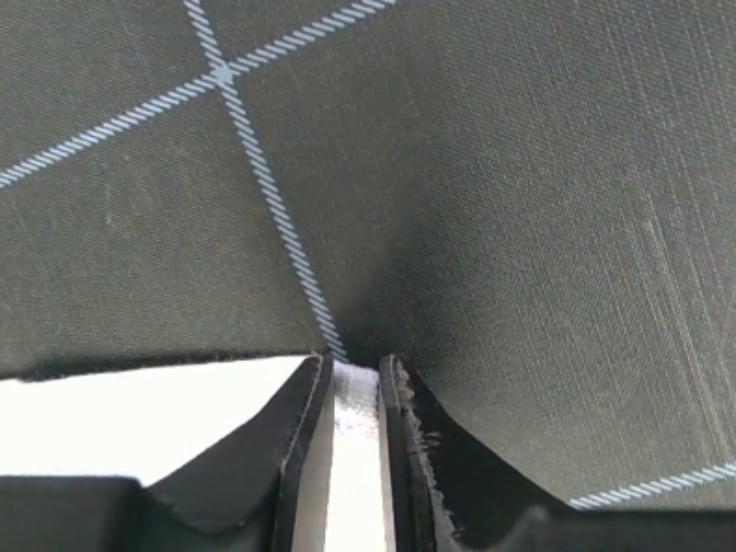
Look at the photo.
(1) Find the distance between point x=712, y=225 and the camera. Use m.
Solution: It's about 0.131 m away.
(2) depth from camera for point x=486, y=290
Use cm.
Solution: It's about 14.3 cm away.
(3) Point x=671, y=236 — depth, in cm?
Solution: 13.3 cm.
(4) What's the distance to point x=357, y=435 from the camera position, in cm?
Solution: 14.8 cm or so.
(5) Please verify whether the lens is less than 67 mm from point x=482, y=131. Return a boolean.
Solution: false
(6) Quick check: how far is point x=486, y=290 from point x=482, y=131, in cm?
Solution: I get 3.1 cm.
